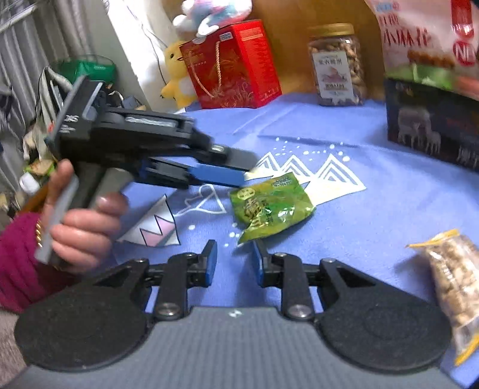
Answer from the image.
Operator: In a depth image where larger numbers mean farther from the camera, which would have the smaller value, the green snack packet @ (269, 206) or the nut jar @ (338, 69)?
Robot: the green snack packet
Operator: Would it be correct to say the nut jar @ (338, 69) sits farther from the lens than the green snack packet @ (269, 206)?
Robot: yes
Operator: Would you be wrong to say the blue patterned cloth @ (374, 209) is in neither the centre nor the left of the picture?
Robot: no
